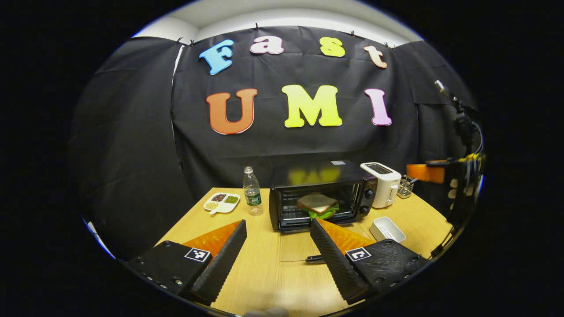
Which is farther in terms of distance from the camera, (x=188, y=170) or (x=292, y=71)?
(x=188, y=170)

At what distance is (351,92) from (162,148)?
3.677 ft

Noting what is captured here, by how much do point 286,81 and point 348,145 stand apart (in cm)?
52.1

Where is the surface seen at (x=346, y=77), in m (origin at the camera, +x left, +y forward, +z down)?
(-0.396, 0.621, -0.572)

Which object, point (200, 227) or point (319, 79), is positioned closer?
point (200, 227)

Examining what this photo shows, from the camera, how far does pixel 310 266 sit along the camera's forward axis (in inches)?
9.60

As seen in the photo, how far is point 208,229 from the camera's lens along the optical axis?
37.9 cm

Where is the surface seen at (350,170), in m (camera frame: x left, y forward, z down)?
(-0.220, 0.398, 0.029)

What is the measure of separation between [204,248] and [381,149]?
956mm

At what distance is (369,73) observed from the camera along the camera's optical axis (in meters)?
0.60

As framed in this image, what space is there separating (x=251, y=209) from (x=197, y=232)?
0.22m

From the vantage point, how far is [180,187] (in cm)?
67.9

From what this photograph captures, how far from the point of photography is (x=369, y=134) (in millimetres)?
686

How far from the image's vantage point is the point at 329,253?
82mm

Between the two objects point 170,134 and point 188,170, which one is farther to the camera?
point 188,170

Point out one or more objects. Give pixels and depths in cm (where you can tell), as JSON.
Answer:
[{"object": "oven", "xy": [319, 193], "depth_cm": 45.7}, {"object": "table", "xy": [264, 273]}]

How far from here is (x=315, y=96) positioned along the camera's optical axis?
659 millimetres

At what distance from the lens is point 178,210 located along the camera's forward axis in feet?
2.13
